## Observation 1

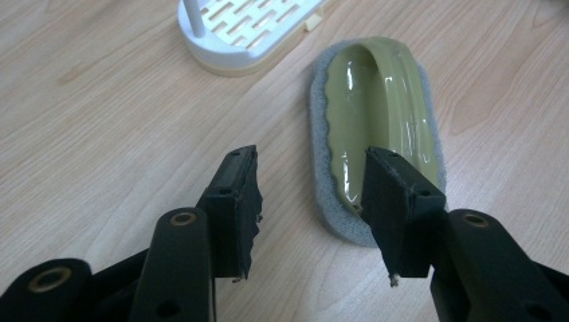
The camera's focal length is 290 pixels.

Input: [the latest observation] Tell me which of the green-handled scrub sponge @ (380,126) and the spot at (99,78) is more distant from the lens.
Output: The spot at (99,78), it's more distant.
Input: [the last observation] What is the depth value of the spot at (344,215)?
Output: 16.2 centimetres.
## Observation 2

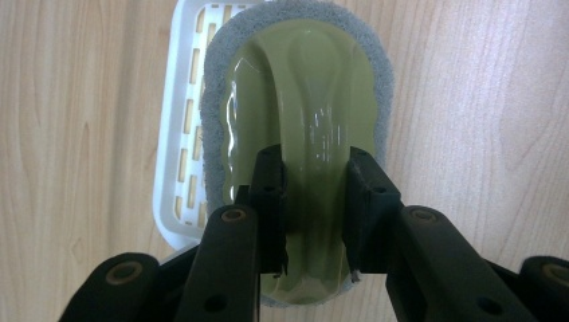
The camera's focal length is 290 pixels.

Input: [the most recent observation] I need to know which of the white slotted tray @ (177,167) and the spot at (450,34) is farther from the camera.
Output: Looks like the white slotted tray @ (177,167).
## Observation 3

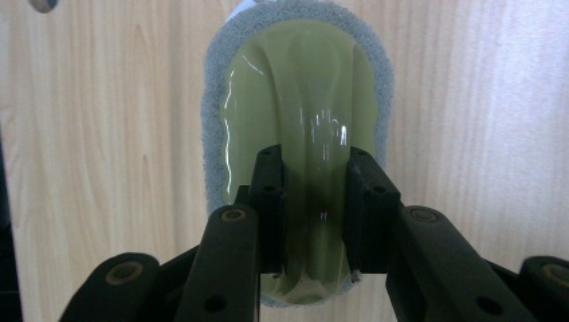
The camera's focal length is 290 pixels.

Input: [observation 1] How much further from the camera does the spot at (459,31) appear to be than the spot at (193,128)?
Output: Roughly 3.4 centimetres.
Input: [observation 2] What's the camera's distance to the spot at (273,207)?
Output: 7.6 centimetres, roughly.
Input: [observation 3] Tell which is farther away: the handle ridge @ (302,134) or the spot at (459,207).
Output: The farther one is the spot at (459,207).
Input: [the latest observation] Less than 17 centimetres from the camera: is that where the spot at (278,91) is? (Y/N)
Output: Y
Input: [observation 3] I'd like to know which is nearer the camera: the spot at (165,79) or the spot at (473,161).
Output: It's the spot at (473,161).
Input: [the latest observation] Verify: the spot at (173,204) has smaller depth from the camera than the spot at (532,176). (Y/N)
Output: N
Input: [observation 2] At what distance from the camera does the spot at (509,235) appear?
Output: 15.7 centimetres, roughly.
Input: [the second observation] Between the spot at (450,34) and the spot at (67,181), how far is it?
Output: It's about 28.6 centimetres.
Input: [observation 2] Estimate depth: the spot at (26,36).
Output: 23.1 centimetres from the camera.
